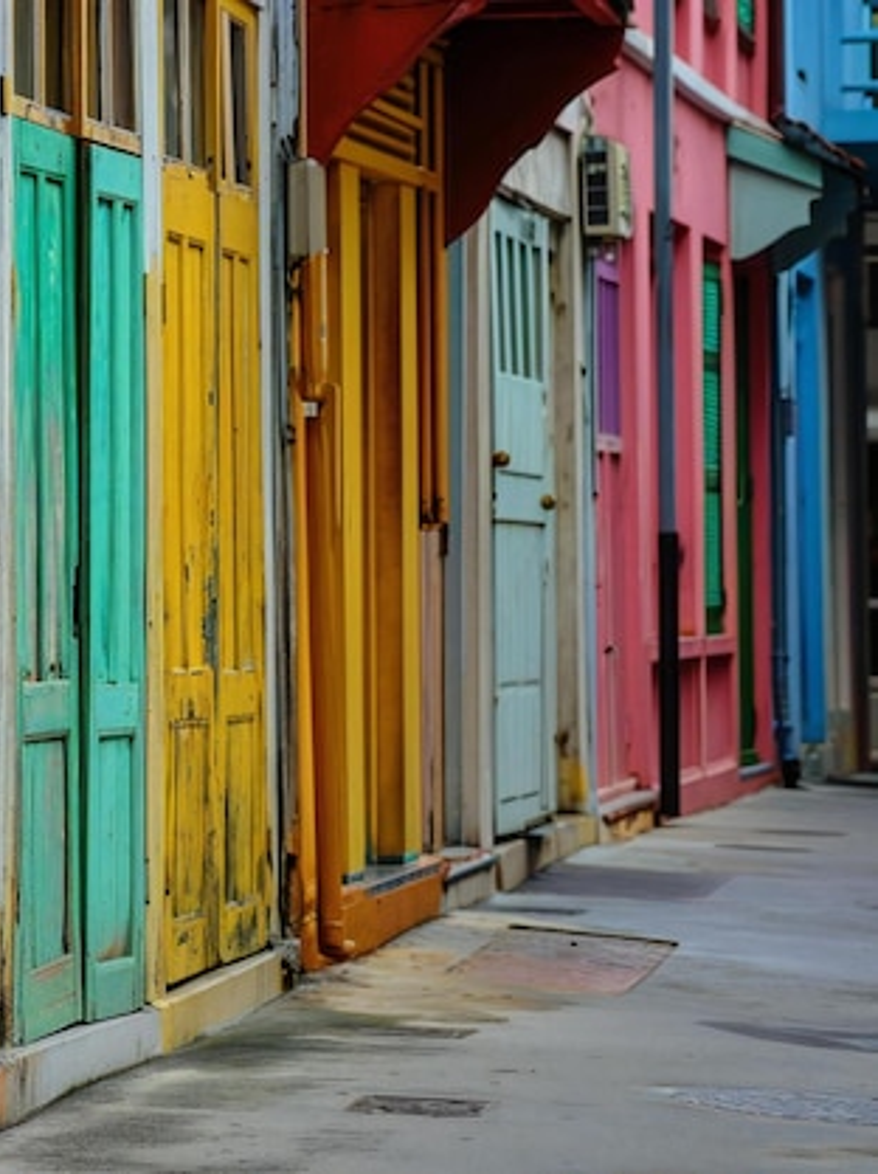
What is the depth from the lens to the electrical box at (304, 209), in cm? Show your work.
Edge pixels: (307, 157), (307, 258)
True size across the line of sight: about 33.7 cm
Size in the image = 258 - 157 = 101 px
Focal length: about 3490 px
Distance = focal length * true size / size in the image = 3490 * 33.7 / 101 = 1164.5 cm
